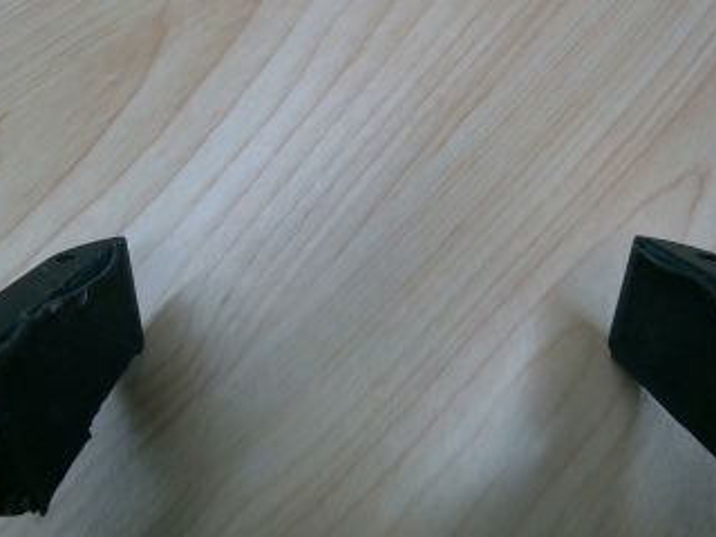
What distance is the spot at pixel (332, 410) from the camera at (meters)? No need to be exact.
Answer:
Roughly 0.09 m.
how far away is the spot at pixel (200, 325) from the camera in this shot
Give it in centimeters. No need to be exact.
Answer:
Roughly 10 cm.
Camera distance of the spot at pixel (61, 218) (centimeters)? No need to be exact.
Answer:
I'd say 10 cm.
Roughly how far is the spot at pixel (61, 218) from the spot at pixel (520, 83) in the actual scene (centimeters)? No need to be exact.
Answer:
roughly 11 cm
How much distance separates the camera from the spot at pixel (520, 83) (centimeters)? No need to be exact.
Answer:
Around 12 cm.
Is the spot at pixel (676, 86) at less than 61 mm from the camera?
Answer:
No.
